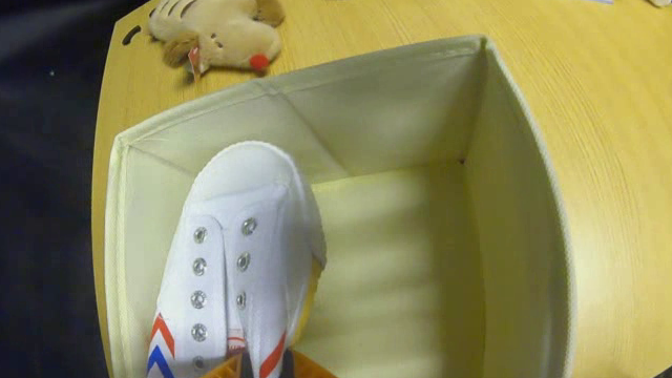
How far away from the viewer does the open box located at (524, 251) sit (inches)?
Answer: 5.9 in.
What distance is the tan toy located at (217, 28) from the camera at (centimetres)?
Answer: Roughly 32.3 cm.
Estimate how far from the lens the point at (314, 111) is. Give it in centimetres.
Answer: It's 18.1 cm away.
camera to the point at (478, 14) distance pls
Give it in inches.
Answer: About 12.6 in.
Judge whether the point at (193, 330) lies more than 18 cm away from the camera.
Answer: No.
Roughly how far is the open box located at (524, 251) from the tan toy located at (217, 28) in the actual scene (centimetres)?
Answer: Roughly 36.1 cm in a straight line.
